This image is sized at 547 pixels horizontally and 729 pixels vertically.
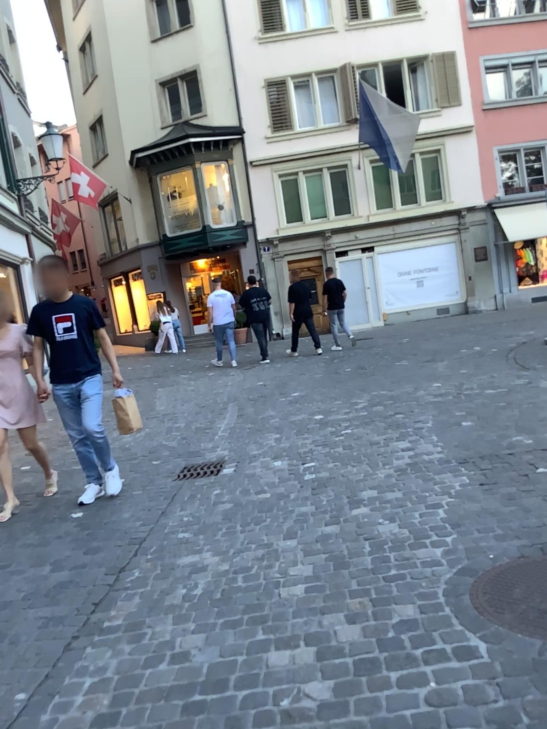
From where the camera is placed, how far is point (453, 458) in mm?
4377

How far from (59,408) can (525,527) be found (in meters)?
3.22

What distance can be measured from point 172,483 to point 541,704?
136 inches

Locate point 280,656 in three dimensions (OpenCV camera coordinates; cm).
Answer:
(2, 103, 236)

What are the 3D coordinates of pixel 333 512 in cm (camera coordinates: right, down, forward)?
(34, 84, 380)

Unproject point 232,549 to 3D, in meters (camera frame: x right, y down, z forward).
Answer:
(-0.21, 0.96, 3.49)

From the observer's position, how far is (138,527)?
13.4 feet

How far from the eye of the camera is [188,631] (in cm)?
267

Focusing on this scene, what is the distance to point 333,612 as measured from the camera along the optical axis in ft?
8.57

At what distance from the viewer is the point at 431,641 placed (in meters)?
2.28

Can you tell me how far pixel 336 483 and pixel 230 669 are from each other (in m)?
2.08

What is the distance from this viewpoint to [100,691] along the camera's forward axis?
7.69 feet

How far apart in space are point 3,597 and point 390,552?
1.89 m

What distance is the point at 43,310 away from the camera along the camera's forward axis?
4.68 m

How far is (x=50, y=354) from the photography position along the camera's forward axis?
468 cm

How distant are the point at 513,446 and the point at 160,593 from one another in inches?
101

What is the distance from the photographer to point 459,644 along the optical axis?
224cm
